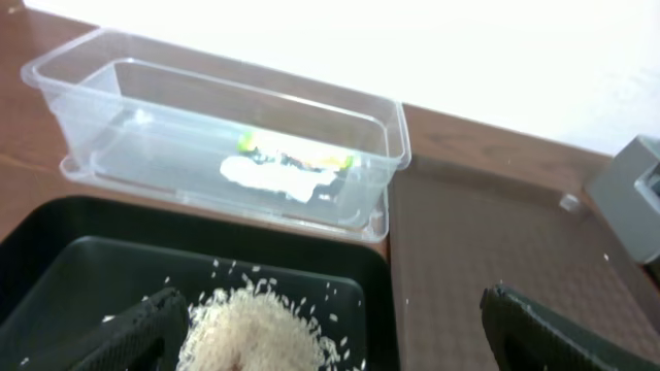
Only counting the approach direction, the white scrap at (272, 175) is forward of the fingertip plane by 20.7 cm.
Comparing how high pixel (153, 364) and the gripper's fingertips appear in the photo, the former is lower.
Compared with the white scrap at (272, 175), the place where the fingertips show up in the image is lower.
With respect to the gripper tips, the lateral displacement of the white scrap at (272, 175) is 5.4 cm to the left.
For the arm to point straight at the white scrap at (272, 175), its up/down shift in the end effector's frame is 5.3 cm down.
